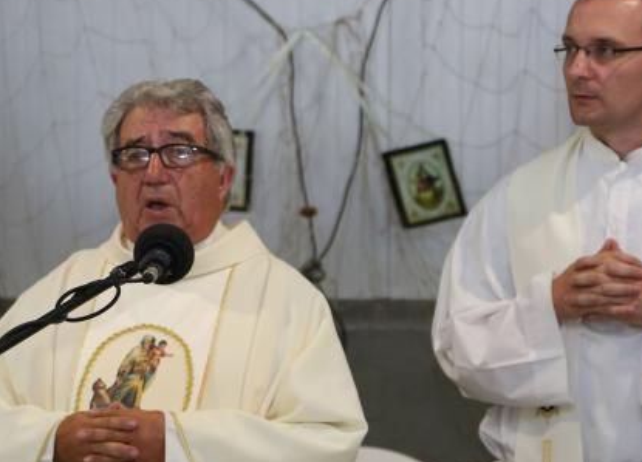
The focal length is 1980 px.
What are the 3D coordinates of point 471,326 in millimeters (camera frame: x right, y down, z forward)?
(381, 245, 5099)

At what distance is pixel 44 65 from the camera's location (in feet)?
24.5

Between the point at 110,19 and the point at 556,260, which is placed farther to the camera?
the point at 110,19

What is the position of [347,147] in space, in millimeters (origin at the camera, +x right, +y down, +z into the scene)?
(98, -315, 7498)

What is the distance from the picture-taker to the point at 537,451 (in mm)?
5071

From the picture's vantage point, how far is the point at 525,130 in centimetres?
744

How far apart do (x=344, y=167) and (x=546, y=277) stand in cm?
252

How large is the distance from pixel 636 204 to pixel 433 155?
2252 millimetres

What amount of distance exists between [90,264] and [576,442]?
1302mm

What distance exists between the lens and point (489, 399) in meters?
5.13

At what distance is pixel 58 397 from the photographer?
4746 millimetres

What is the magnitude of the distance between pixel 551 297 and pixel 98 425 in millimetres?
1253

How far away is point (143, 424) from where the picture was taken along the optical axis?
4.44 metres

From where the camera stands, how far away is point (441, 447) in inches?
281

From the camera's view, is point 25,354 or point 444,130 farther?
point 444,130

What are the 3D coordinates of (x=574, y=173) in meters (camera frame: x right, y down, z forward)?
(0.67, -0.15, 5.31)

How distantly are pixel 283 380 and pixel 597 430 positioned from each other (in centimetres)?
93

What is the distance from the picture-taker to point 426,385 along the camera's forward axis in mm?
7162

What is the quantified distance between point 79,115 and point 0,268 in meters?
0.65

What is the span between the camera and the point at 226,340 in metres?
4.75

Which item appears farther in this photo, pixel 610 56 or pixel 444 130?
pixel 444 130
